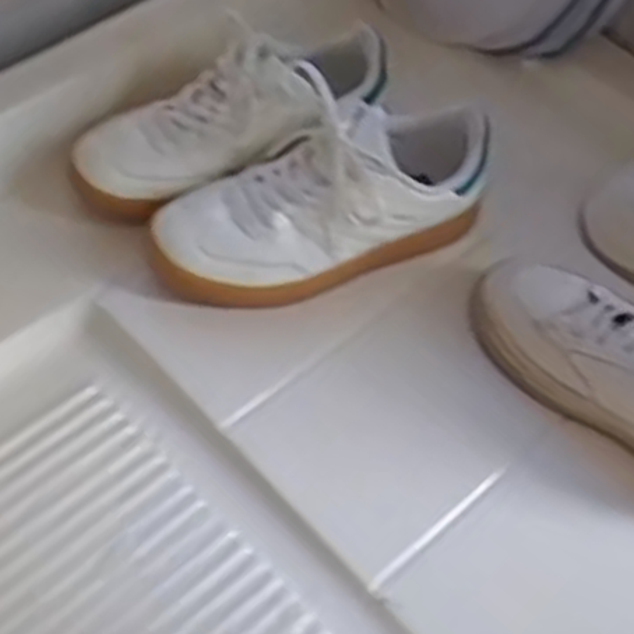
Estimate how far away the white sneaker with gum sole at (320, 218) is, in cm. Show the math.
Opposite edges: (153, 265), (489, 137)
Actual size: about 24.1 cm
Size in the image = sqrt((489 - 153)^2 + (265 - 137)^2) = 360 px
Focal length: about 990 px
Distance = focal length * actual size / size in the image = 990 * 24.1 / 360 = 66.3 cm
